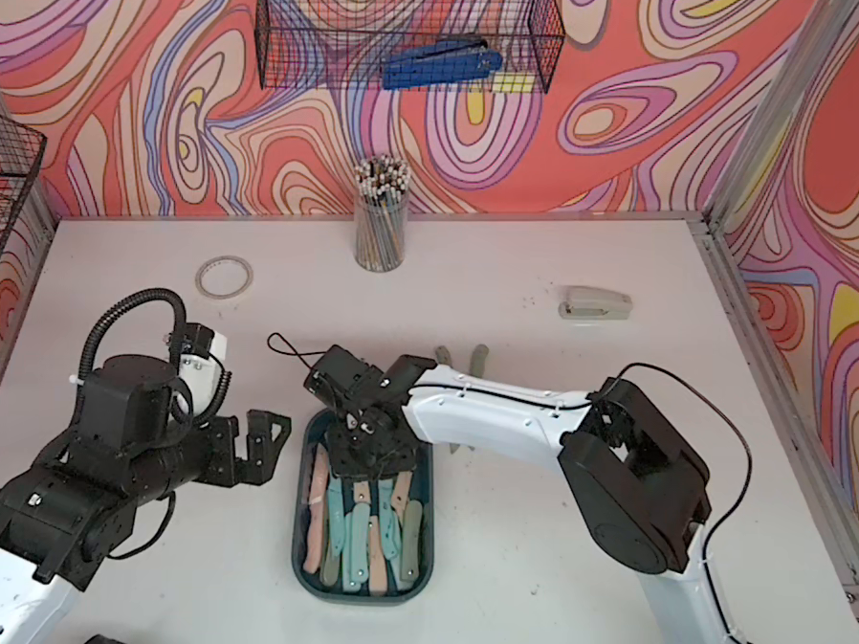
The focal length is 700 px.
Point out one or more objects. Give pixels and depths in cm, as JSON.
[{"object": "masking tape roll", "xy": [251, 277], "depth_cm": 114.7}, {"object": "clear pencil cup", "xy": [382, 185], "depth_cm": 102.3}]
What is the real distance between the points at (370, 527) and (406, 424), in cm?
26.0
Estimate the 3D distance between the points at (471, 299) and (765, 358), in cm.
45.9
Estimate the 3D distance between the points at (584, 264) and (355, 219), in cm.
39.6
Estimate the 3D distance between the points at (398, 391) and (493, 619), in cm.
34.6
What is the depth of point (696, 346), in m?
1.06
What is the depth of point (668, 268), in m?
1.17
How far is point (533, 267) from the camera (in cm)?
116.4
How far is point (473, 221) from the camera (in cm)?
124.6
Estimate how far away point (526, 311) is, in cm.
110.8
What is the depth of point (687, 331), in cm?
108.0
